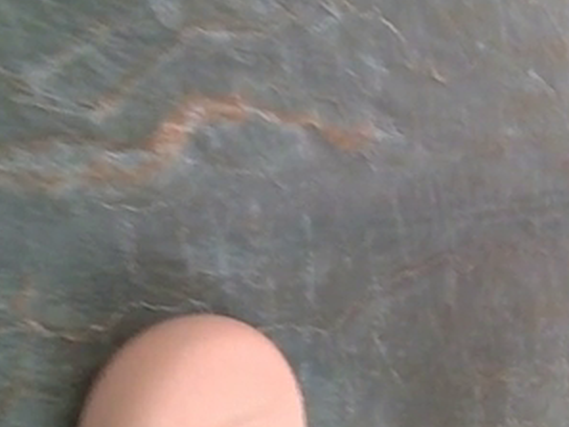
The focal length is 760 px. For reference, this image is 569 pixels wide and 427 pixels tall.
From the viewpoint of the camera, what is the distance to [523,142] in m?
0.319

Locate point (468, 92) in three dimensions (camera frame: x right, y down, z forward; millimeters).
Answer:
(69, -45, 280)

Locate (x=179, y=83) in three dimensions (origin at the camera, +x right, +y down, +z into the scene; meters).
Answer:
(-0.022, -0.028, 0.168)

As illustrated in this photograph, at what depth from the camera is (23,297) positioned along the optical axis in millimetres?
134

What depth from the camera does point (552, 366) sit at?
0.319 metres

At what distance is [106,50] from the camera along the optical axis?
0.154m

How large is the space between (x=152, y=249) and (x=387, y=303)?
8.8cm

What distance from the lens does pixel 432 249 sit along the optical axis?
0.246 meters

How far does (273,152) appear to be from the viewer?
0.189 metres

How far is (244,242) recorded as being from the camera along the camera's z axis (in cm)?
17.8

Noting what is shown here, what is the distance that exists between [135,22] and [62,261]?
0.052 m

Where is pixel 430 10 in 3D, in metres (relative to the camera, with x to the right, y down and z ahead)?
(0.051, -0.071, 0.262)

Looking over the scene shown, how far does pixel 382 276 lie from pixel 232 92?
0.074 meters

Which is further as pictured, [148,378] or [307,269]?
[307,269]

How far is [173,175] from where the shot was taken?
16.3cm

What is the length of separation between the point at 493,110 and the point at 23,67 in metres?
0.203

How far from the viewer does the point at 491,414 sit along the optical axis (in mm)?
267

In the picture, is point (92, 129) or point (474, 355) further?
point (474, 355)

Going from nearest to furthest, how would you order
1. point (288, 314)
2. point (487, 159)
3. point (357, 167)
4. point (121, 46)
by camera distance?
point (121, 46)
point (288, 314)
point (357, 167)
point (487, 159)

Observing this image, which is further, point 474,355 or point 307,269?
point 474,355

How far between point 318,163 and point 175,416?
3.62 inches

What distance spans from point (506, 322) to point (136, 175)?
0.593 feet

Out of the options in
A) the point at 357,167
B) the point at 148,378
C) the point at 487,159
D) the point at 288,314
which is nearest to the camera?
the point at 148,378
